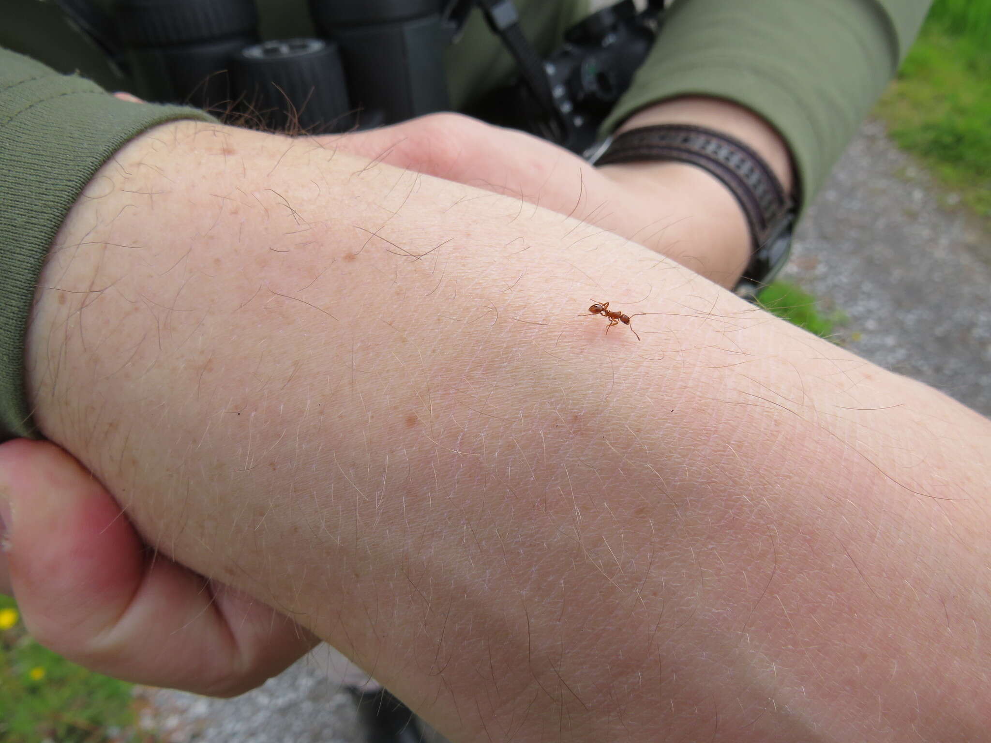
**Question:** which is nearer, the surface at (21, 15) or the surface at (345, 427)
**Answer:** The surface at (345, 427) is in front.

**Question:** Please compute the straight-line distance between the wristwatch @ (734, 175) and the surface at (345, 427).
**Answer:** approx 16 cm

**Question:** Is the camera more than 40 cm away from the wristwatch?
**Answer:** No

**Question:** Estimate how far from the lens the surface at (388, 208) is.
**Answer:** The surface at (388, 208) sits about 17 cm away.

